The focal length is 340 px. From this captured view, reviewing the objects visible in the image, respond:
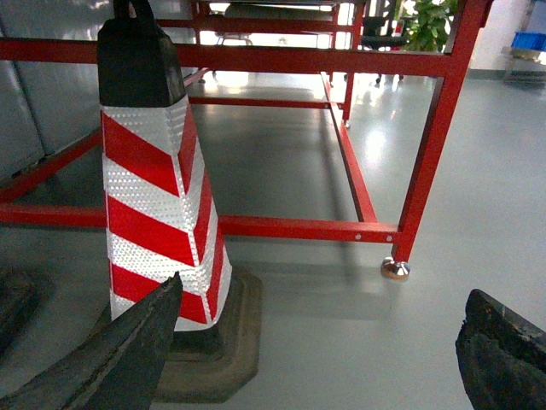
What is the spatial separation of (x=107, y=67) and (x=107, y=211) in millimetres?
214

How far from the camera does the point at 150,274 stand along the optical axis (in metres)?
0.585

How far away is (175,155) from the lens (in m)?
0.504

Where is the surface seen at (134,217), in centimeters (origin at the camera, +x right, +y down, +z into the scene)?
(-22.9, 0.9, 54.0)

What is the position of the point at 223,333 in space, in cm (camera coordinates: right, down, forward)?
(-11.1, 24.6, 68.9)

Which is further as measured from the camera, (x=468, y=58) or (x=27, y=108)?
(x=27, y=108)

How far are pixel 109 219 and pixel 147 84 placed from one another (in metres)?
0.220

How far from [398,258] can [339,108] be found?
128.6 cm

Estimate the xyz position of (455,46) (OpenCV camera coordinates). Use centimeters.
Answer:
(32.9, -30.9, 63.3)

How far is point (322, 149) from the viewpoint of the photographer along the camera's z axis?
1.711 m

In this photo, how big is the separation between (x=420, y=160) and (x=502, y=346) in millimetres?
749

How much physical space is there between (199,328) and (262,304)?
0.733 ft

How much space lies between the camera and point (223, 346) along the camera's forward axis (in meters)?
0.682

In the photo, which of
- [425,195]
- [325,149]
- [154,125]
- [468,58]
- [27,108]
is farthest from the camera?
[325,149]

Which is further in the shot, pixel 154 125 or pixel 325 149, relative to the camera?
pixel 325 149

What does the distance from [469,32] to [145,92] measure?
1.897 feet

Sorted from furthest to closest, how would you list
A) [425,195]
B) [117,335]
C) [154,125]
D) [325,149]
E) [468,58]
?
[325,149] > [425,195] > [468,58] > [154,125] > [117,335]

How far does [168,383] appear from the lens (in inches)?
24.61

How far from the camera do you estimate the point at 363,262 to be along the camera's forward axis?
978 millimetres

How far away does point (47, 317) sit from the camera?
77.1cm

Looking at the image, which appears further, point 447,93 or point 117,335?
point 447,93

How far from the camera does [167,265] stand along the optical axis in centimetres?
57.7

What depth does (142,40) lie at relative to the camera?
448 millimetres
